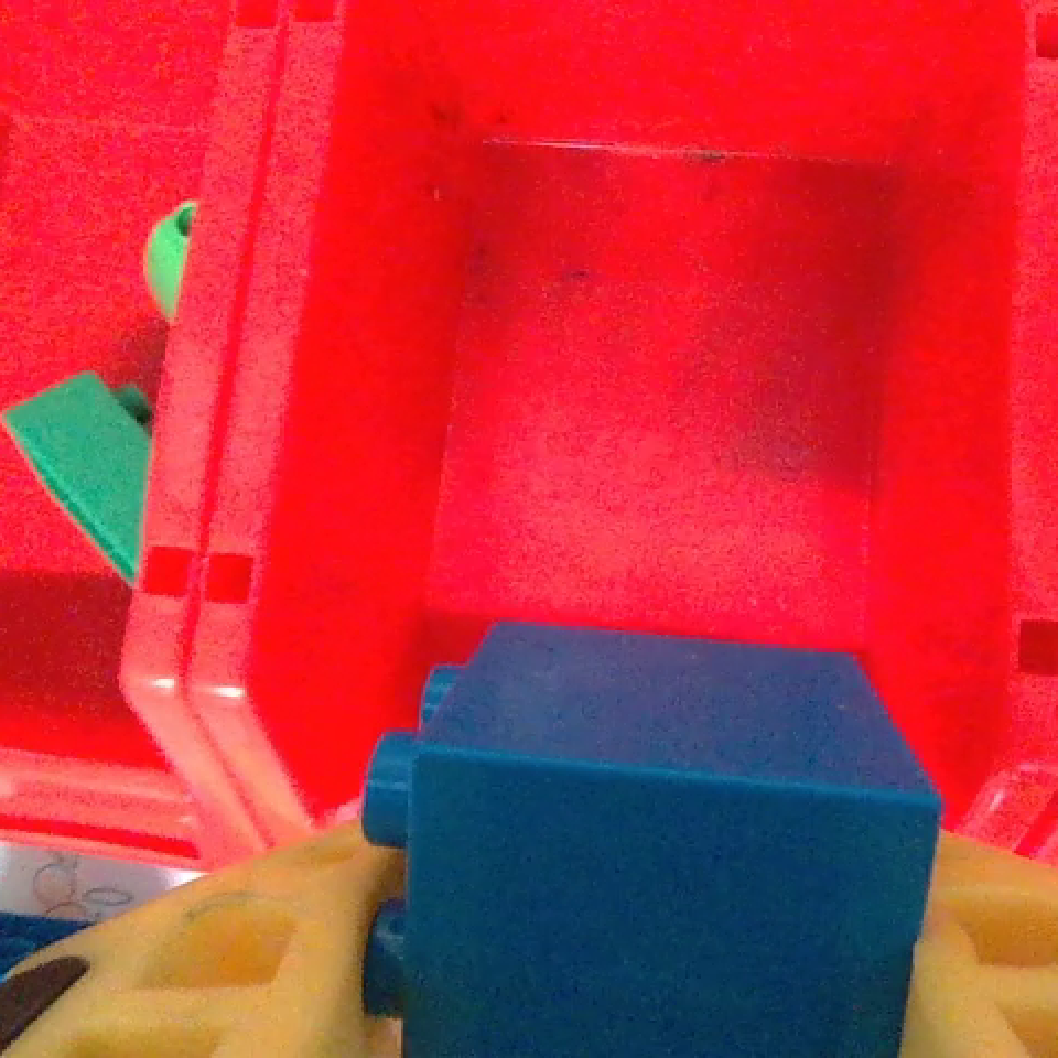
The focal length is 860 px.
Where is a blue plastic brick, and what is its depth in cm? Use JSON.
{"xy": [651, 847], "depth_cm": 6.2}
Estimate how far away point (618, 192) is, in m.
0.203
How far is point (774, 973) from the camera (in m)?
0.063
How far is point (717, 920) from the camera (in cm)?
6.3
